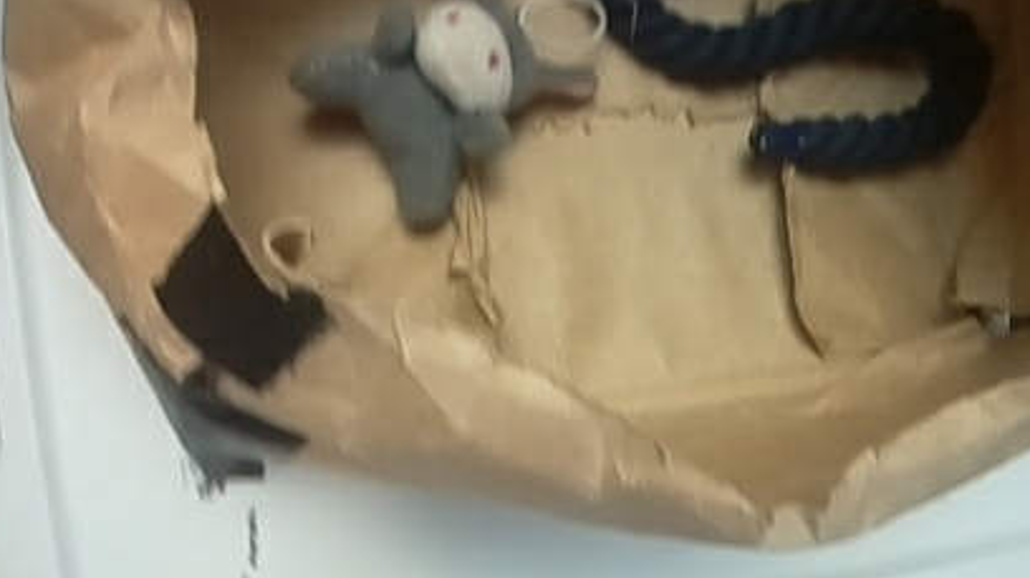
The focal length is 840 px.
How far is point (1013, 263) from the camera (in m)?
0.246
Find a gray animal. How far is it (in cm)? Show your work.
Position in the image: (440, 76)
Endpoints: (387, 9), (501, 148)
Apparent size = √((501 - 387)² + (148 - 9)²) = 180 px
Actual size ≈ 4.9 cm
Distance = focal length × actual size / apparent size = 840 × 4.9 / 180 = 22.9 cm
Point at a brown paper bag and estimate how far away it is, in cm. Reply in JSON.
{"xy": [652, 334], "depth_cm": 27.0}
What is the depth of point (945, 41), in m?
0.256
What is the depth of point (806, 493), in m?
0.137
